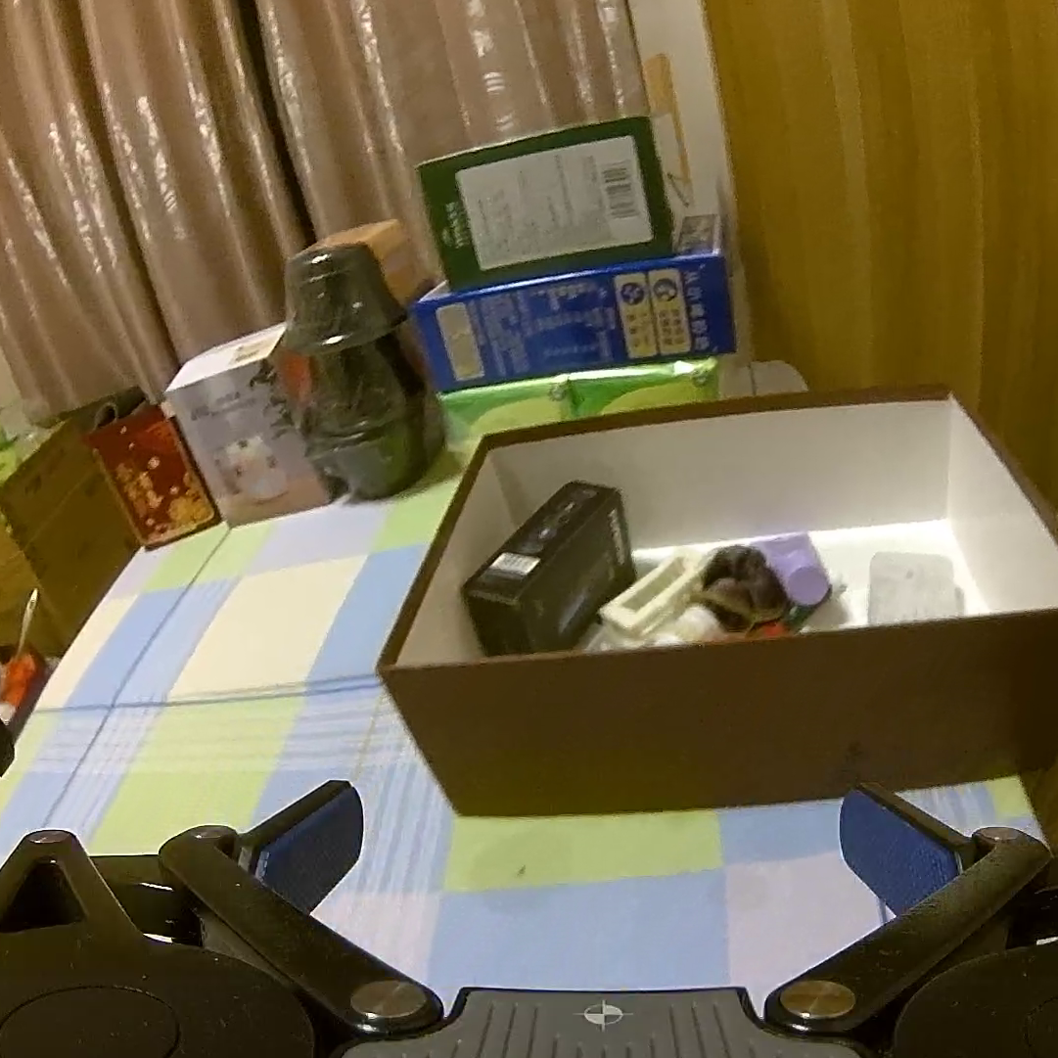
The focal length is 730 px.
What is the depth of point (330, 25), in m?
1.111
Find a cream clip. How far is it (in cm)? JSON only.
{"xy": [649, 597], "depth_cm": 48.1}
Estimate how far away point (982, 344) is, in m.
0.776
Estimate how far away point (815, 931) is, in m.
0.304
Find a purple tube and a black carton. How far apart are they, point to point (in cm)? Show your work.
Purple tube: at (796, 568), depth ≈ 43.3 cm
Black carton: at (551, 582), depth ≈ 43.7 cm
Offset across the image ≈ 14.8 cm
Depth offset = 43.7 - 43.3 = 0.4 cm
Distance = √(offset across the image² + depth offset²) = √(14.8² + 0.4²) = 14.8 cm
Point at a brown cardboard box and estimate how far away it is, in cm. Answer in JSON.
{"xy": [752, 719], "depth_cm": 32.2}
